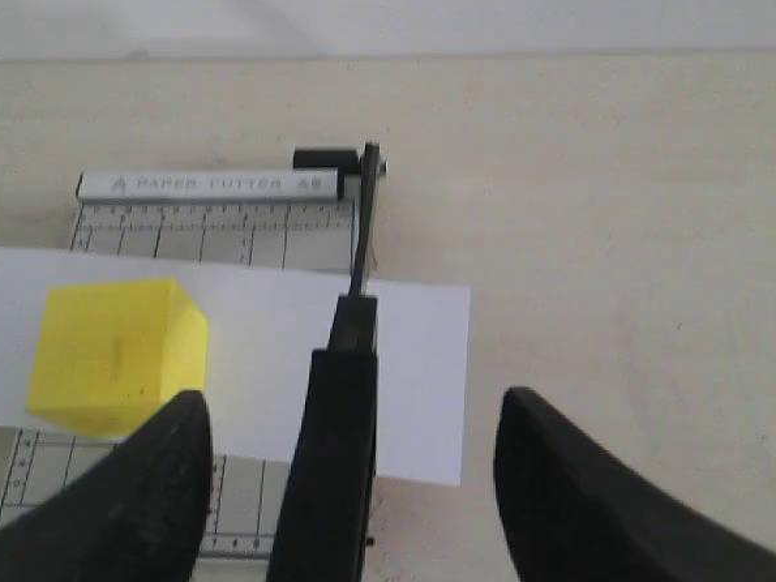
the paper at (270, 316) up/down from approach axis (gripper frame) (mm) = 80 down
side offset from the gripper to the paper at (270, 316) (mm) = 45 left
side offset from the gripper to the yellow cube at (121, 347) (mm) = 103 left
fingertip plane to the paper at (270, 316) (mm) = 224
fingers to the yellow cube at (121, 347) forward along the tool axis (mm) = 158
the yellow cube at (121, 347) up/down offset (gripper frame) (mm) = 64 down
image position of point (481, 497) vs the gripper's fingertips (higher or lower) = lower
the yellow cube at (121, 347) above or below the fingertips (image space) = above
